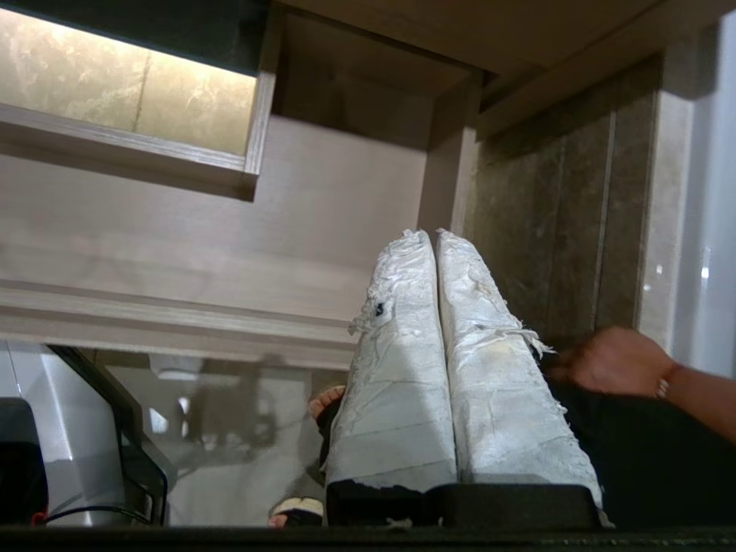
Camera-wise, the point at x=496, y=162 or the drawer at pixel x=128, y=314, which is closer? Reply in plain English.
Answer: The drawer at pixel x=128, y=314 is closest.
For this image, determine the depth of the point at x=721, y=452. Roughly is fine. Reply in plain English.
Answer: Approximately 13 in.
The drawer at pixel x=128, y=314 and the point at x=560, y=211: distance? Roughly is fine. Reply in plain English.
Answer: They're about 20 in apart.
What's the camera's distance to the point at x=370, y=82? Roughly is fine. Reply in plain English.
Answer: It's roughly 28 in from the lens.
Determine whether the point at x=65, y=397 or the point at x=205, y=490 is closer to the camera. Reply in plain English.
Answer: Should be the point at x=65, y=397.
